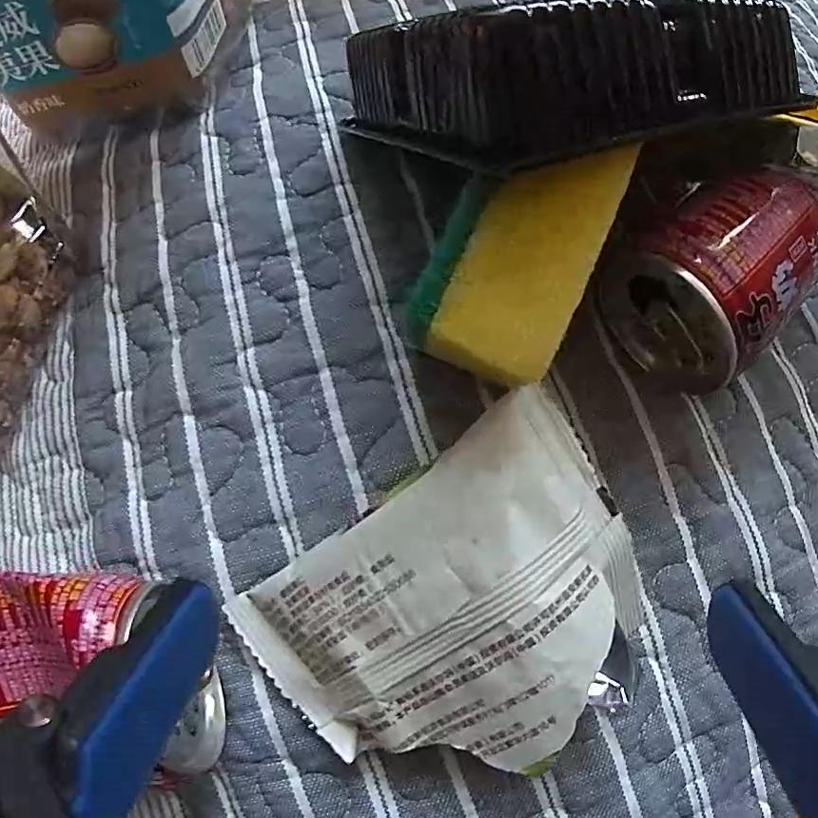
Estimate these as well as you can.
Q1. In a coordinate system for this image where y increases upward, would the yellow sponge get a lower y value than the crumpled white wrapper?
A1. no

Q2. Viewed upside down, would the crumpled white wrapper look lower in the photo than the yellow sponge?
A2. no

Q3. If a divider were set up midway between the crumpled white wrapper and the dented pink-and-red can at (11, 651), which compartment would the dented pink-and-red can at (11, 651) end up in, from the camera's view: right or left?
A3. left

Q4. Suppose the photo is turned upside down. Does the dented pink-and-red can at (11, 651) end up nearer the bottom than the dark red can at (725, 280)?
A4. no

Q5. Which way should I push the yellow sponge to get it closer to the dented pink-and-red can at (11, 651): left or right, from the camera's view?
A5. left

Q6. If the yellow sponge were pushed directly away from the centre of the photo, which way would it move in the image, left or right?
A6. right

